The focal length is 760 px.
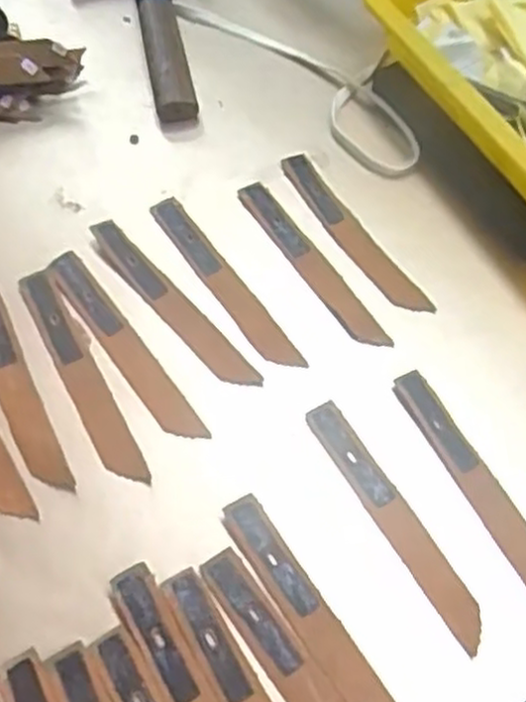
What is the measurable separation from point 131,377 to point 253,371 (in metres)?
0.059

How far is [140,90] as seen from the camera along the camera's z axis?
1.545 ft

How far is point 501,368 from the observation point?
0.380 m

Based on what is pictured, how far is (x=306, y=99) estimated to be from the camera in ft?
1.519

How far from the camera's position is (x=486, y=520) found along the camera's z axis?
13.46 inches

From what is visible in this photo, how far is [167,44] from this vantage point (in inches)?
18.19

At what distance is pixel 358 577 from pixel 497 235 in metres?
0.209

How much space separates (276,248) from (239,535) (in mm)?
157

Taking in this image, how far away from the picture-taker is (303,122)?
451 millimetres

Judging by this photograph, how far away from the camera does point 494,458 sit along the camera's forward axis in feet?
1.171

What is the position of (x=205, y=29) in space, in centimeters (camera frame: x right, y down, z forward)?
(-3.8, -21.6, 50.8)

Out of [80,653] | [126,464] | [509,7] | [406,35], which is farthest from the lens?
[509,7]

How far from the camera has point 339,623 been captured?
1.049 ft

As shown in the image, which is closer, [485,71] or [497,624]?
[497,624]

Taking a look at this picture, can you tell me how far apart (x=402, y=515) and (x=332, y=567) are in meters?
0.040

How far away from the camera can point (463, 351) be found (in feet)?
1.256

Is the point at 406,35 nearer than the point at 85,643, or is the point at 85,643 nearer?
the point at 85,643

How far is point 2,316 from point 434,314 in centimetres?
22.0

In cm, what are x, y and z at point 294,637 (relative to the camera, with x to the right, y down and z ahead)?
(1.3, 11.6, 31.7)

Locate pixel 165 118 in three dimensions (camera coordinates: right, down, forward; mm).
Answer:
(-57, -138, 454)

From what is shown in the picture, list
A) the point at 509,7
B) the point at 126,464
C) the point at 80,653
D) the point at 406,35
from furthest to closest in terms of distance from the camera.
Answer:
1. the point at 509,7
2. the point at 406,35
3. the point at 126,464
4. the point at 80,653

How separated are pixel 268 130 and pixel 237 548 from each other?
9.78 inches

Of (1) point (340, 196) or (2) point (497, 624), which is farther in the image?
(1) point (340, 196)
